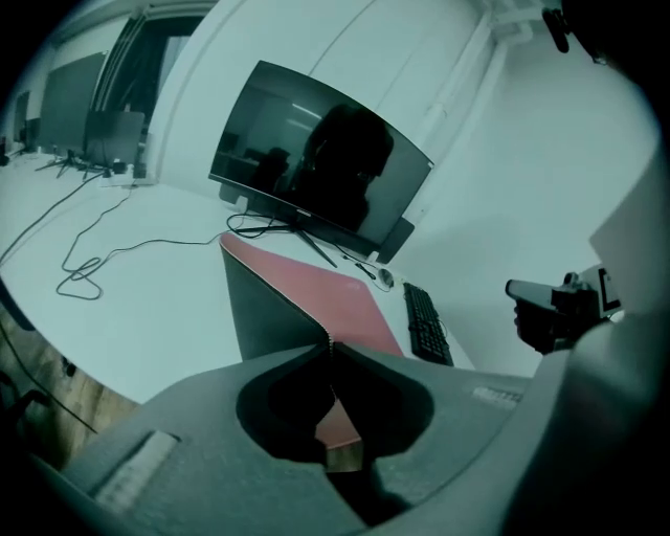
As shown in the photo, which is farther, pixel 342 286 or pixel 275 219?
pixel 275 219

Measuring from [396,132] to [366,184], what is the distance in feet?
0.621

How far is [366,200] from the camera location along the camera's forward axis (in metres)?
0.479

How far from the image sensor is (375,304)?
1.514 feet

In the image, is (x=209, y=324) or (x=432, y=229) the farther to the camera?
(x=432, y=229)

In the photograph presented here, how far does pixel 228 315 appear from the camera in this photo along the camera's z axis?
8.51 inches

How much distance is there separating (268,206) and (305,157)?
0.766ft

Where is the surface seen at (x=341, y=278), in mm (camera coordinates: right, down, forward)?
(26, 39, 487)

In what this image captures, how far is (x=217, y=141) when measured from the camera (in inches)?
17.00

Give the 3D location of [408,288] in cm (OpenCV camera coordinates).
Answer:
(33.9, 9.9, 66.7)

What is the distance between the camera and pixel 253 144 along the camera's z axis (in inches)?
13.25

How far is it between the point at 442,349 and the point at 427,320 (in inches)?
4.69

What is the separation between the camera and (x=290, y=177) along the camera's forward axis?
0.405m

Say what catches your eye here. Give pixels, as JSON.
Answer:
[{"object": "mat", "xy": [268, 304]}]

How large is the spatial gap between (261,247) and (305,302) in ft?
0.660

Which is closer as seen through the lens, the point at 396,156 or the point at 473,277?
the point at 396,156

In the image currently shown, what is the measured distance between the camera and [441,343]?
387 mm

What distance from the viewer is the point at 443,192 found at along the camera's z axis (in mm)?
722
